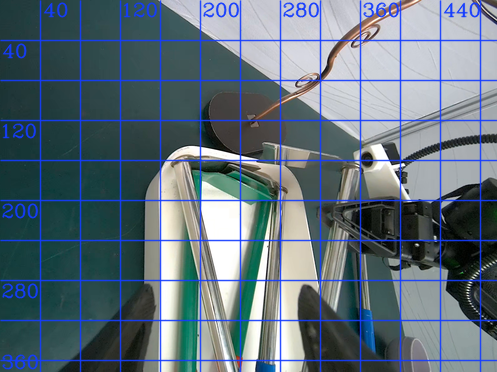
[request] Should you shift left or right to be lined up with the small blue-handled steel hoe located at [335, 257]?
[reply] right
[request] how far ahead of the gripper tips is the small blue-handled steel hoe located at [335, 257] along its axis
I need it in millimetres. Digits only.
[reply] 111
